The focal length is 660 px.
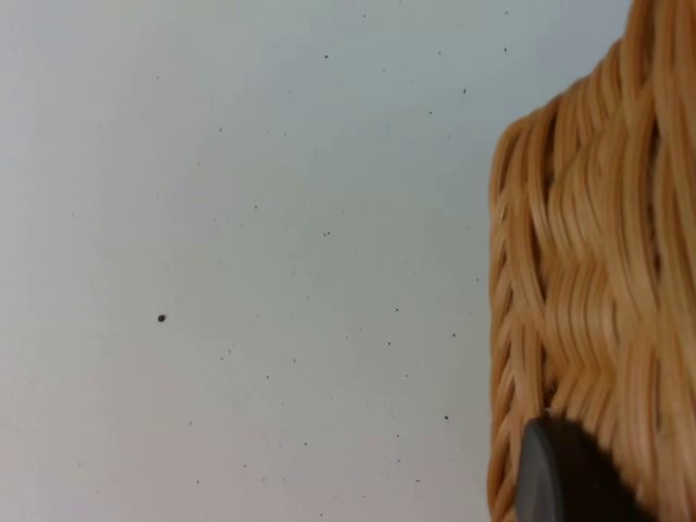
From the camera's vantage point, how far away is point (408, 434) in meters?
0.228

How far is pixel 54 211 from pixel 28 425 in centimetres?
6.7

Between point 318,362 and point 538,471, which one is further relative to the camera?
point 318,362

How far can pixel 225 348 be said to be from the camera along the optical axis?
22.3cm

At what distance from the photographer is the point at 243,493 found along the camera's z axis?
8.57 inches

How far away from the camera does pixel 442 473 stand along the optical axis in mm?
227

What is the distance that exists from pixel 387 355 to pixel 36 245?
119 millimetres

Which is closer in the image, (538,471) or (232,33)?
(538,471)

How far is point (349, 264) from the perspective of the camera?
0.234m

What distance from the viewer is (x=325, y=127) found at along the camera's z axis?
24.0cm

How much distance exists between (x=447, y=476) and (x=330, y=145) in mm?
122

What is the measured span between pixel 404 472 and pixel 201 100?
5.74 inches

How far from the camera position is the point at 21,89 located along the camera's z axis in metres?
0.218

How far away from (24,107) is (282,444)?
138mm

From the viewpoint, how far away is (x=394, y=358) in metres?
0.231

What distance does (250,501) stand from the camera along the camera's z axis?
218 millimetres

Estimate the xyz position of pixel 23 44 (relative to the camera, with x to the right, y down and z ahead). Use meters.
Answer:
(-0.108, -0.075, 0.220)

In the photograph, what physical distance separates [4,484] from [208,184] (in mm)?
112

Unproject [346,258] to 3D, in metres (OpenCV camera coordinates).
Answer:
(-0.002, -0.005, 0.234)

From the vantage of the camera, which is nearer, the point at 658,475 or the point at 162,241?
the point at 658,475

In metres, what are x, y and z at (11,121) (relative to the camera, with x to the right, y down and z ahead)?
(-0.109, -0.049, 0.215)
